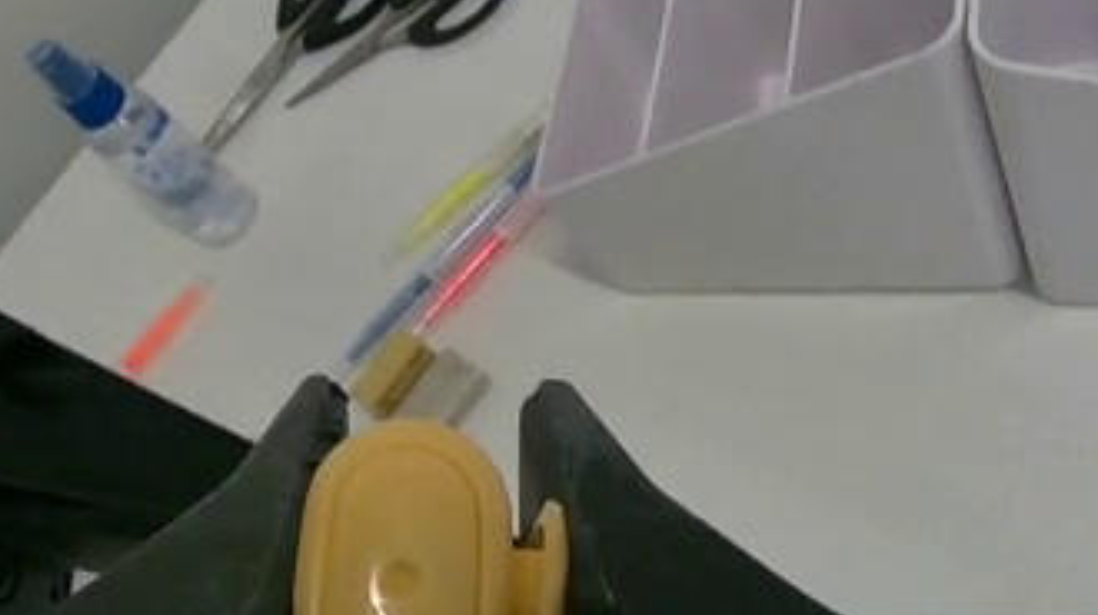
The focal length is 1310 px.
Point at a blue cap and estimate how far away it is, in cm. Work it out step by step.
Position in the image: (88, 91)
Edge pixels: (40, 43), (115, 119)
Apparent size = sqrt((115 - 40)^2 + (119 - 43)^2) = 107 px
Physical size ≈ 4.0 cm
Distance from the camera = focal length * physical size / apparent size = 1310 * 4.0 / 107 = 49.0 cm
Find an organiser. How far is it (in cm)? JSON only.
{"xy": [766, 124], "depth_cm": 35.3}
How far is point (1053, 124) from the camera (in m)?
0.319
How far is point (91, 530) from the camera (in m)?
0.149
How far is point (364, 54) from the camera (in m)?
0.599
